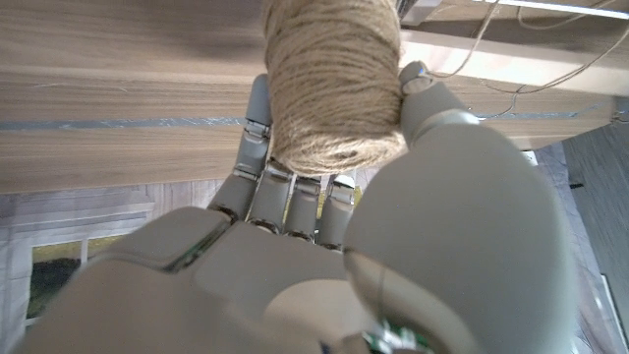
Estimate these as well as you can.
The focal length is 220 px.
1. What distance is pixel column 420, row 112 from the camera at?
8.0 centimetres
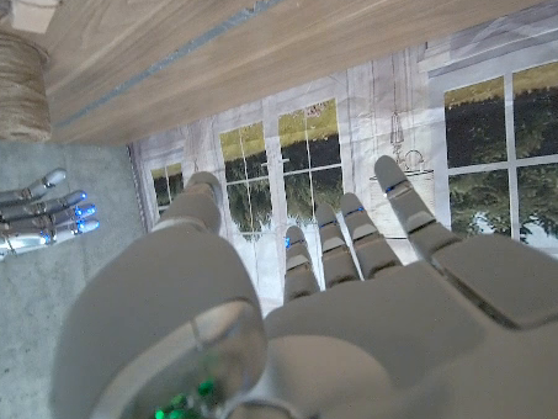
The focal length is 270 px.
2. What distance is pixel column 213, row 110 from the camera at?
72.0 centimetres
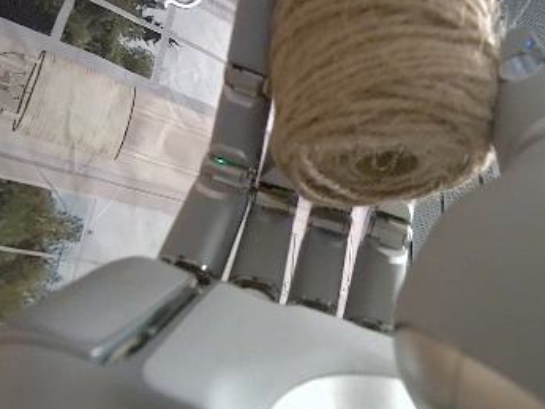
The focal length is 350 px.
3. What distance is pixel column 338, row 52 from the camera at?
8.2 centimetres
